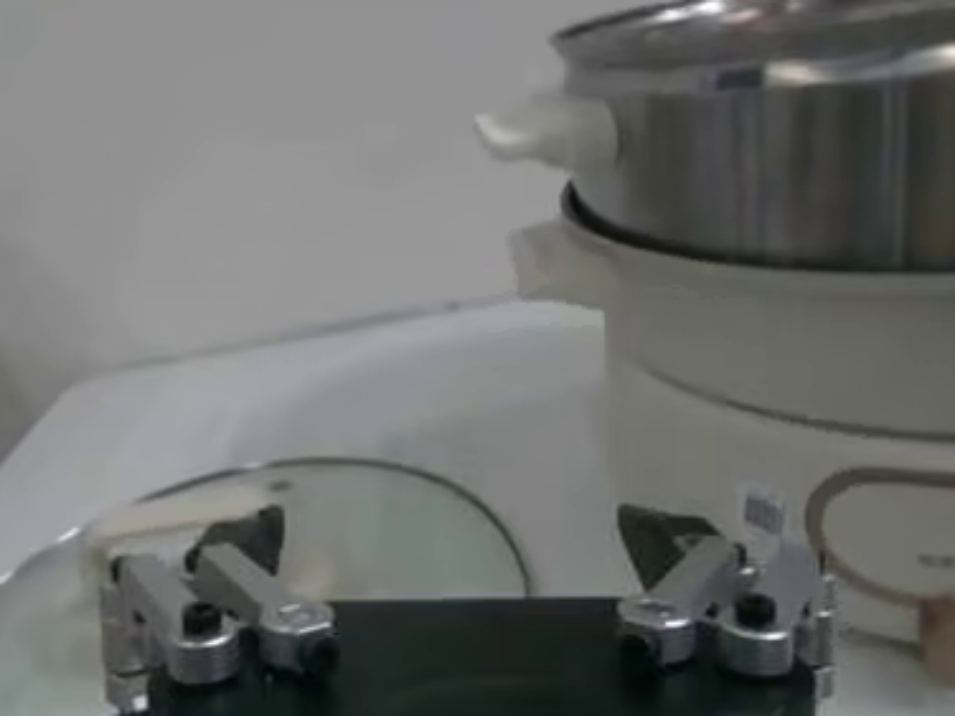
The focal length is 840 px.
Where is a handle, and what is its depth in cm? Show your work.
Location: (557, 130)
Opposite edges: (478, 133), (615, 133)
Apparent span = 615 - 478 = 137 px
Actual span ~ 5.4 cm
Distance = focal length * actual span / apparent span = 840 * 5.4 / 137 = 33.1 cm
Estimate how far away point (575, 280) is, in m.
0.34
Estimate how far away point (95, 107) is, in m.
0.64
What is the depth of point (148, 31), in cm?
61.7
